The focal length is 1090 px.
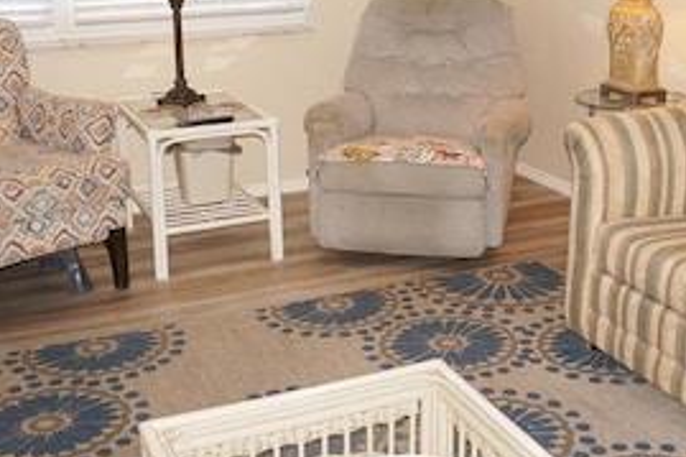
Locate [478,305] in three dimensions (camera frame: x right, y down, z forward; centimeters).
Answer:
(45, 25, 363)

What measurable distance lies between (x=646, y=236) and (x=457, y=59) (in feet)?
5.15

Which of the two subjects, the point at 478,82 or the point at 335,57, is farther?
the point at 335,57

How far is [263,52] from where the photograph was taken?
4.87 metres

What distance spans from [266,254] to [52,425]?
4.61 ft

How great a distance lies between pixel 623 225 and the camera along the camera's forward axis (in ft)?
9.83

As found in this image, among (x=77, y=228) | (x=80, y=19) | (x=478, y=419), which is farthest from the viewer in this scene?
(x=80, y=19)

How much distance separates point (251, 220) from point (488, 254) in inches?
35.5

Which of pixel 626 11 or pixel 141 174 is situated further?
pixel 141 174

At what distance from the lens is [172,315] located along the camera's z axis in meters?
3.66

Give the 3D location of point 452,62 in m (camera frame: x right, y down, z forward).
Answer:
(0.44, -0.66, 4.27)

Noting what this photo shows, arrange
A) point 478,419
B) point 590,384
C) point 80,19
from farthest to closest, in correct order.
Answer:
point 80,19
point 590,384
point 478,419

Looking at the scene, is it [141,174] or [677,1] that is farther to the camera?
[141,174]

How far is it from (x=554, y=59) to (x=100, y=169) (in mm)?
2197

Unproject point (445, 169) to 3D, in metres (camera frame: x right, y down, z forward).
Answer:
(0.36, -0.21, 3.79)

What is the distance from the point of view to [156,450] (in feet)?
6.59

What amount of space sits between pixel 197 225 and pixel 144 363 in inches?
35.0

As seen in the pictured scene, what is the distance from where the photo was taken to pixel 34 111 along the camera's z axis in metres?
3.95

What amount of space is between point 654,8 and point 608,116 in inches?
28.0

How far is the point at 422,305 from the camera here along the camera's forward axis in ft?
12.0

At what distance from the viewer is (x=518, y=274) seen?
3.89 meters

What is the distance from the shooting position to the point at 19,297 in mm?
3877

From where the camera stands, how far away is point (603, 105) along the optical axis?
366 centimetres
